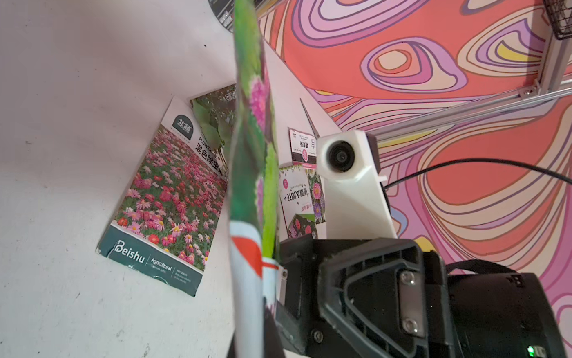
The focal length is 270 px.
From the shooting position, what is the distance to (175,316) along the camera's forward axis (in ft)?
0.818

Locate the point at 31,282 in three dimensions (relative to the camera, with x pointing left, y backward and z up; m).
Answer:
(0.165, -0.160, -0.063)

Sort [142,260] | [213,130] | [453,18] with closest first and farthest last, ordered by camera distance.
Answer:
1. [142,260]
2. [213,130]
3. [453,18]

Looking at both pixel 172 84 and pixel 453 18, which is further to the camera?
pixel 453 18

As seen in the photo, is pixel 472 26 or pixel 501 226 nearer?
pixel 472 26

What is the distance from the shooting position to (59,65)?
192mm

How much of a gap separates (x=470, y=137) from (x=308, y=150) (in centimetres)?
47.3

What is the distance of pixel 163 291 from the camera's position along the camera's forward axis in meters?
0.243

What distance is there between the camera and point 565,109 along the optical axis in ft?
2.293

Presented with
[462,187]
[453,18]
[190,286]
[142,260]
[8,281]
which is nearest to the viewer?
[8,281]

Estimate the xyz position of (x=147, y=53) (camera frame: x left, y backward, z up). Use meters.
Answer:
(0.146, -0.268, 0.124)

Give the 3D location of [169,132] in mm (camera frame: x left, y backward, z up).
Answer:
(125, -276, 47)

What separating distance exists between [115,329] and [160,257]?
0.199ft

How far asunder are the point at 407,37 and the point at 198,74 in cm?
45.7

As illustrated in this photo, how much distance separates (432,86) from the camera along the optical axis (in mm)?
720

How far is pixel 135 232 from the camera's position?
0.226 meters

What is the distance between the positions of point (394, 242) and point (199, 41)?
320mm

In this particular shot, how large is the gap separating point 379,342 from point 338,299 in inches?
1.41

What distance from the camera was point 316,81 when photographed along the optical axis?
67.2 centimetres

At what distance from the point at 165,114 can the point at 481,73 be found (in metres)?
0.727

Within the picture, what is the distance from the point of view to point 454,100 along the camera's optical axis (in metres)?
0.772

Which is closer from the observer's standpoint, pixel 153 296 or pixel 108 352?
pixel 108 352

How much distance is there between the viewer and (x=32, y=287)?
0.527 feet
